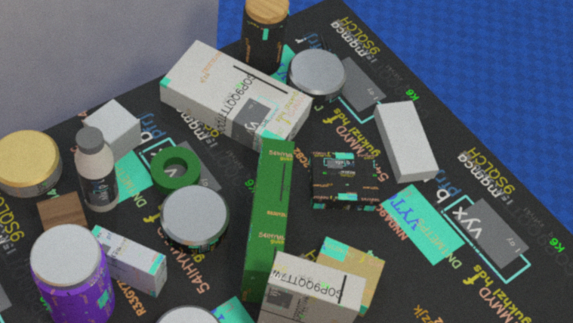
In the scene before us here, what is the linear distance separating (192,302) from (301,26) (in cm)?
48.0

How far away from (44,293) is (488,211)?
0.578 meters

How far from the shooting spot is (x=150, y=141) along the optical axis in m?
0.937

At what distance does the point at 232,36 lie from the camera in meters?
2.233

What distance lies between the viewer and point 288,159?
0.837 metres

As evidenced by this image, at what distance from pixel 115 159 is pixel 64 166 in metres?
0.067

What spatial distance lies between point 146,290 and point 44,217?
14.6cm

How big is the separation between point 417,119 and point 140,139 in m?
0.385

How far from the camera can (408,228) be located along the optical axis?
0.915 m

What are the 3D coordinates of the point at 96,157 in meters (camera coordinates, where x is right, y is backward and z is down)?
(-0.216, -0.781, -0.004)

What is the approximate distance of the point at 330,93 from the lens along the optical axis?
980 millimetres

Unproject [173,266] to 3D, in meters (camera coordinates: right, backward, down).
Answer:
(-0.139, -0.846, 0.129)

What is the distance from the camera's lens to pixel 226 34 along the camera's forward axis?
2.236 m

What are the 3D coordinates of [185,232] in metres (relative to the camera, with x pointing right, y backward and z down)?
(-0.122, -0.833, 0.086)

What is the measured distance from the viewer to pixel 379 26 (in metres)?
2.336

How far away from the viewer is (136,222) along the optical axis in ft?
2.857

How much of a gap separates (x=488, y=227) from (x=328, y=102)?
0.914ft

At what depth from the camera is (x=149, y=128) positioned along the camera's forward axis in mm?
948
